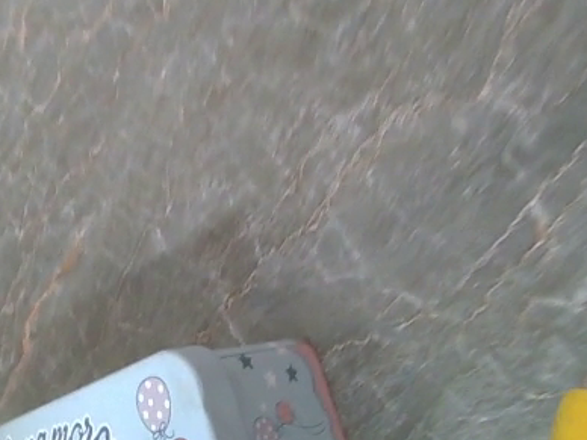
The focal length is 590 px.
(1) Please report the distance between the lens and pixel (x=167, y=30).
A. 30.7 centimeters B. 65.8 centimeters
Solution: A
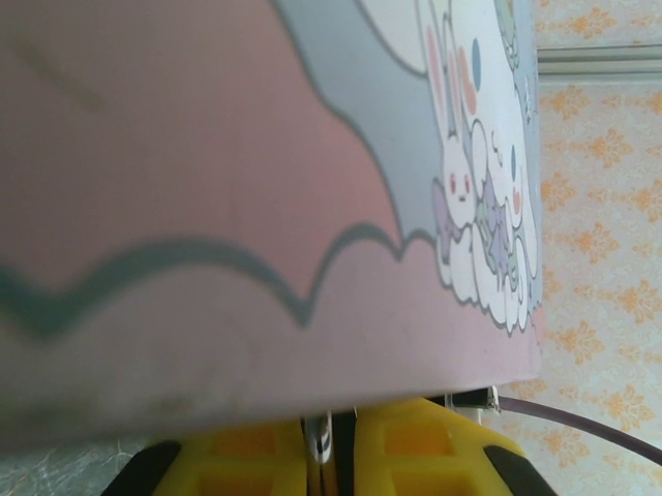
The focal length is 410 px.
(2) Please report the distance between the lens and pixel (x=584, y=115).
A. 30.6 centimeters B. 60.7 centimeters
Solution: B
